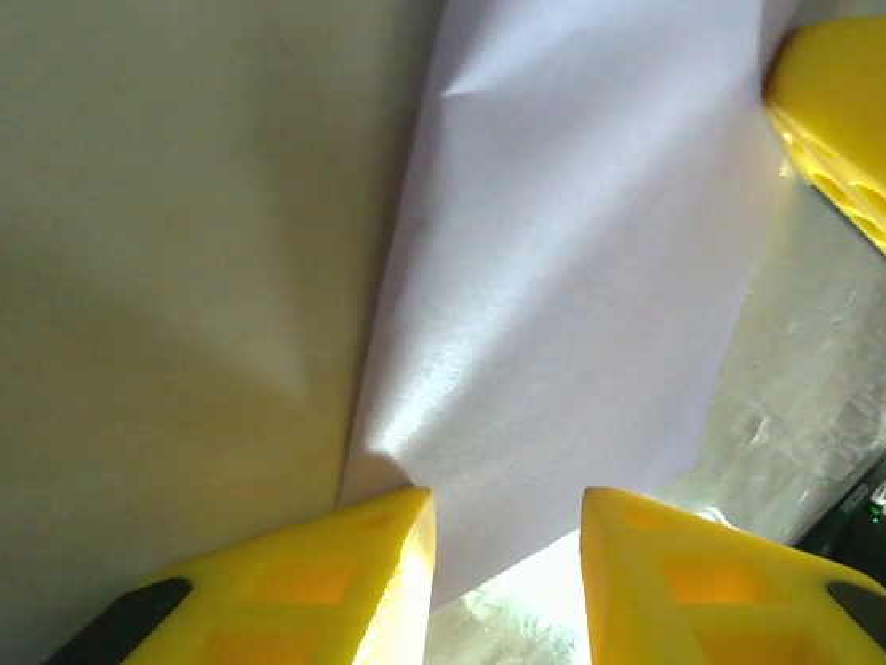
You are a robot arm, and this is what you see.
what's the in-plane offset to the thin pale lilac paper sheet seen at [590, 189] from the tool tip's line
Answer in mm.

Move 12 millimeters right and 45 millimeters up.

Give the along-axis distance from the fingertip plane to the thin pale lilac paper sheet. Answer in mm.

19 millimeters.

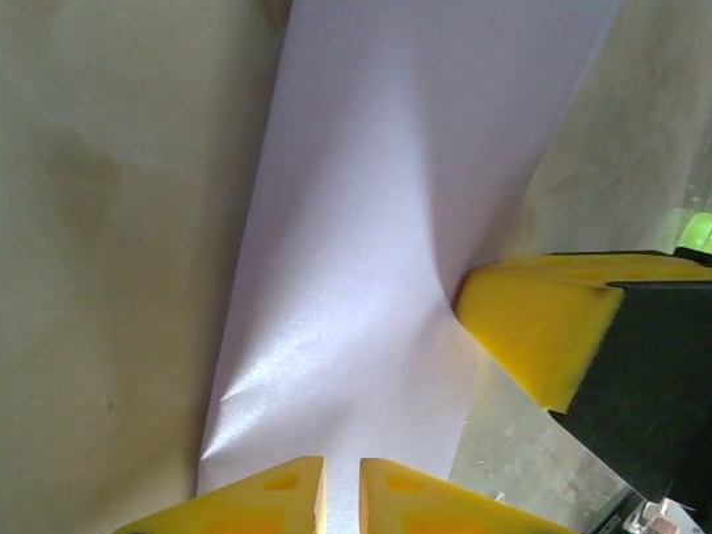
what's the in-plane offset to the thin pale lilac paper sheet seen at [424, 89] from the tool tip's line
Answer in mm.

Move 17 millimeters right and 63 millimeters up.

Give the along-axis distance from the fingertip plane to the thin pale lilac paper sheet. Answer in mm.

48 millimeters.

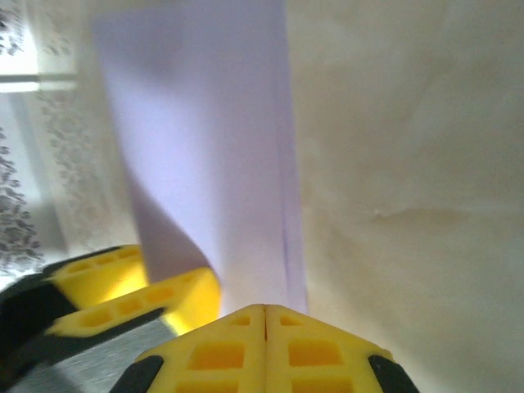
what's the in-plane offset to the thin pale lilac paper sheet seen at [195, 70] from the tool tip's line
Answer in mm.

Move 26 millimeters left and 64 millimeters up.

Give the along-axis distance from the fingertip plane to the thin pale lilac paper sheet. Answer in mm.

66 millimeters.

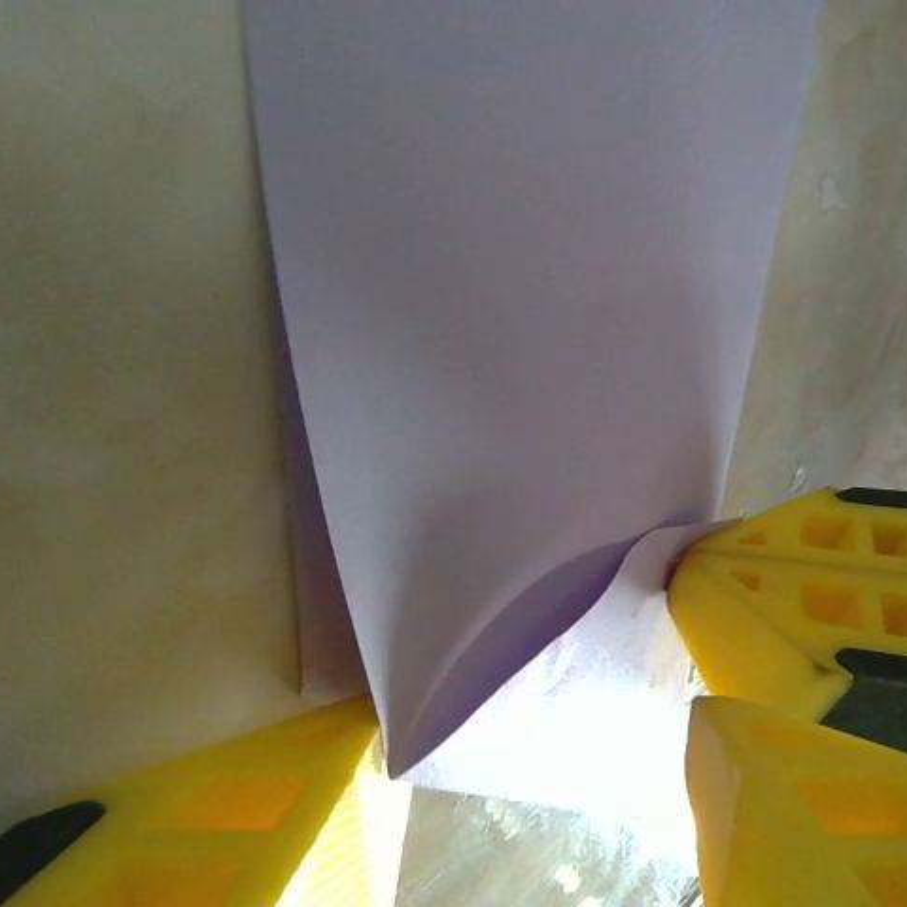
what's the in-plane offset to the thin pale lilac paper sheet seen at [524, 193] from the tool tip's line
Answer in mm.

Move 3 millimeters left and 62 millimeters up.

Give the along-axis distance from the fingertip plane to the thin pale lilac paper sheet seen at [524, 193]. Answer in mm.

24 millimeters.

